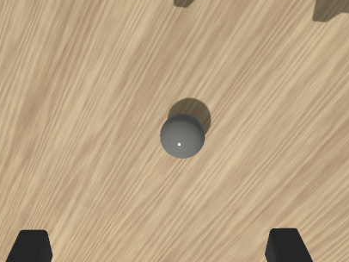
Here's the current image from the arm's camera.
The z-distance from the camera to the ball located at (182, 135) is 284 mm.
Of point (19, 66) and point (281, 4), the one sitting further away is point (19, 66).
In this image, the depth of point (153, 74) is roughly 310 mm.
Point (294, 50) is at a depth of 285 mm.
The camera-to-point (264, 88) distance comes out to 299 mm.
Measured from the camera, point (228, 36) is 289 mm away.
